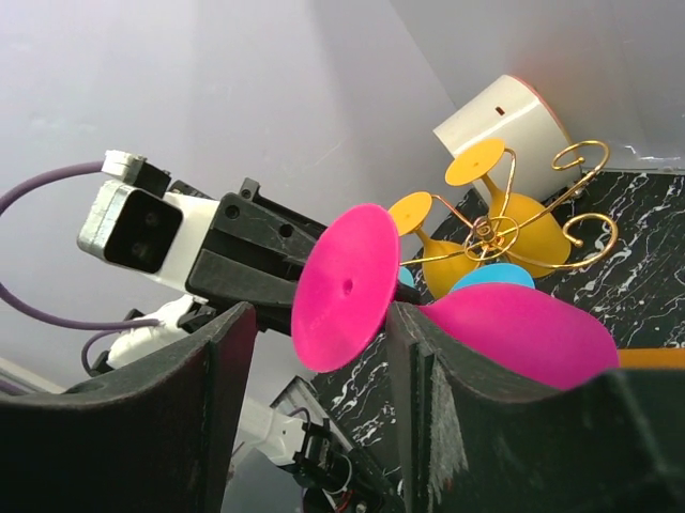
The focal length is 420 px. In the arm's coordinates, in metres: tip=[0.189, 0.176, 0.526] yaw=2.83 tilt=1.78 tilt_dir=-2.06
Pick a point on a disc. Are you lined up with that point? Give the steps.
Disc: at (348, 280)
Going straight down, the gripper lands at: (355, 339)
Error right in the image ≈ 0.001 m
Error up in the image ≈ 0.032 m
Image right, in the arm's axes = (cos(yaw), sin(yaw)) = (cos(2.83), sin(2.83)) = (-0.952, 0.307)
Image up, in the arm's axes = (-sin(yaw), cos(yaw)) = (-0.307, -0.952)
Move = error right · image right + error up · image up = 0.001 · (-0.952, 0.307) + 0.032 · (-0.307, -0.952) = (-0.011, -0.030) m
Target = tip + move = (0.189, 0.176) + (-0.011, -0.030) = (0.178, 0.146) m
Length of the move = √((-0.011)² + (-0.030)²) = 0.032 m
Lined up (within 0.02 m)? 0.032 ≥ 0.02, so no
